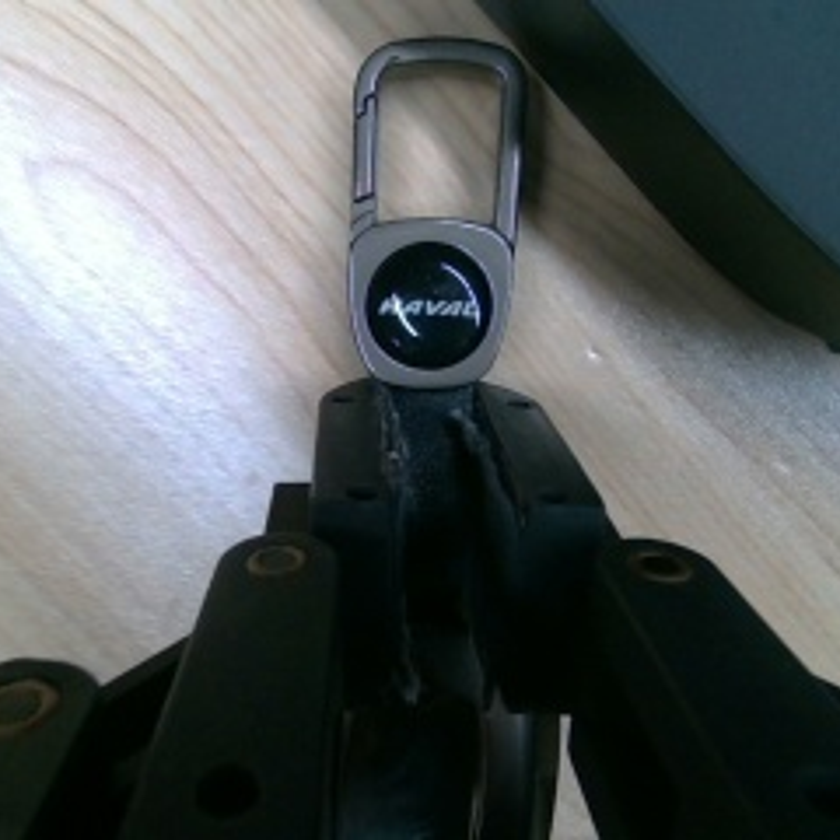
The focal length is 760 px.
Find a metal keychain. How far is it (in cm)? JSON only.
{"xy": [428, 264], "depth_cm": 8.2}
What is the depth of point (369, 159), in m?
0.099
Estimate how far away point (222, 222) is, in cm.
10.3
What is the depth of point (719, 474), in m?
0.109
